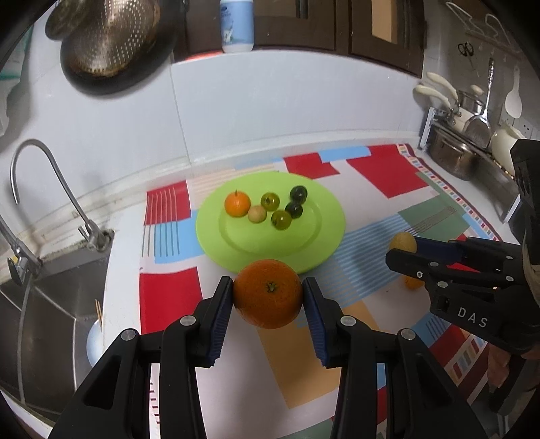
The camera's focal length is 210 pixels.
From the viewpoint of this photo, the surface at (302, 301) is 107 mm away.
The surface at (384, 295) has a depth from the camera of 219 mm.
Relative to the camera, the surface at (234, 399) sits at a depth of 150 mm.
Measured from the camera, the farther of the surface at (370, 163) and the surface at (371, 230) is the surface at (370, 163).
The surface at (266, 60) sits 279 mm from the camera.
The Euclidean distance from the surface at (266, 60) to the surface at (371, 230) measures 343 mm.
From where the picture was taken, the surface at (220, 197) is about 334 mm away.
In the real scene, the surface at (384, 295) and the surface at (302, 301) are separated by 174 mm, point to point.
